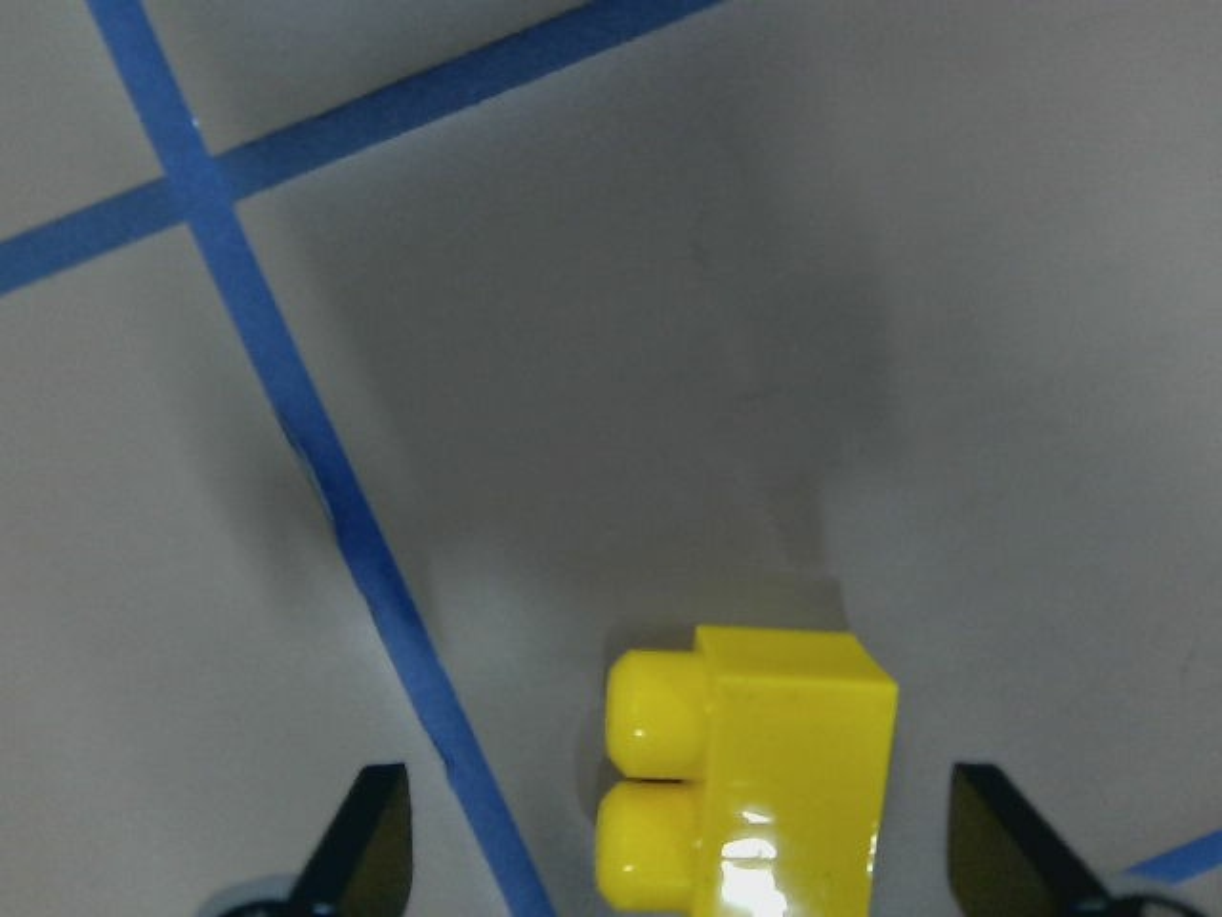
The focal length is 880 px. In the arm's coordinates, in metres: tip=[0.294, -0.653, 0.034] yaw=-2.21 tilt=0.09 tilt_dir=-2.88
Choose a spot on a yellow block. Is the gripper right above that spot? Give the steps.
Yellow block: pixel (766, 726)
Spot straight below the gripper: (674, 742)
Error right in the image ≈ 0.017 m
Error up in the image ≈ 0.005 m
Image right, in the arm's axes = (cos(yaw), sin(yaw)) = (cos(-2.21), sin(-2.21)) = (-0.597, -0.803)
Image up, in the arm's axes = (-sin(yaw), cos(yaw)) = (0.803, -0.597)
Move = error right × image right + error up × image up = 0.017 × (-0.597, -0.803) + 0.005 × (0.803, -0.597) = (-0.006, -0.017) m
New position = tip + move = (0.294, -0.653) + (-0.006, -0.017) = (0.288, -0.670) m
Length of the move = √((-0.006)² + (-0.017)²) = 0.018 m
Lined up (within 0.02 m)? 0.018 < 0.02, so yes
